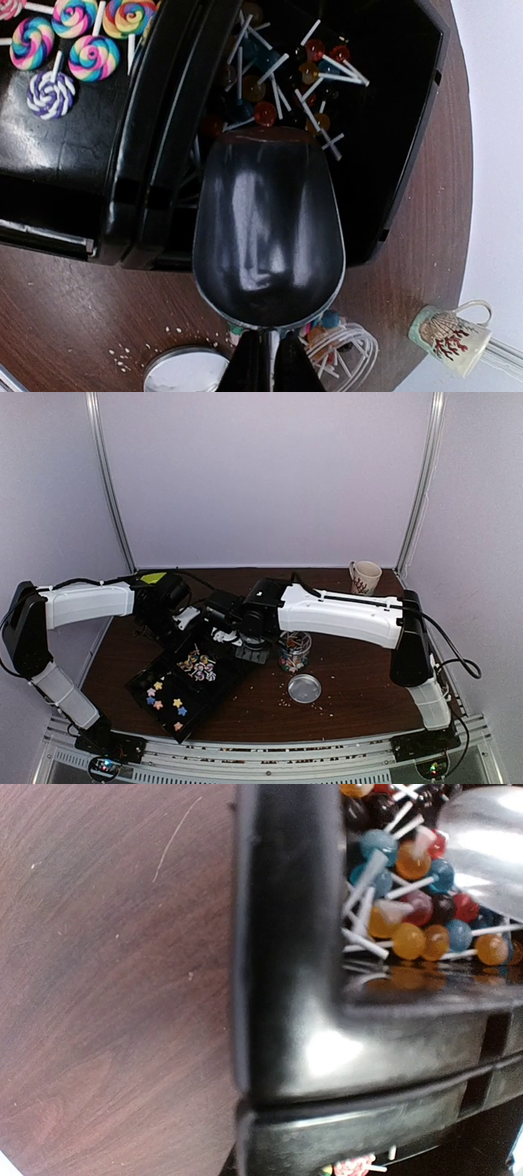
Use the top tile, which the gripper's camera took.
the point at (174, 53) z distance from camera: 6 centimeters.
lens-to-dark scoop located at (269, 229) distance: 10 centimeters.
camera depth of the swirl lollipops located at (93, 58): 10 centimeters.
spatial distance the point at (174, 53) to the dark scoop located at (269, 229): 7 centimeters.
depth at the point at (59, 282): 15 centimeters.
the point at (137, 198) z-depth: 7 centimeters.
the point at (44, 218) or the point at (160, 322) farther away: The point at (160, 322).
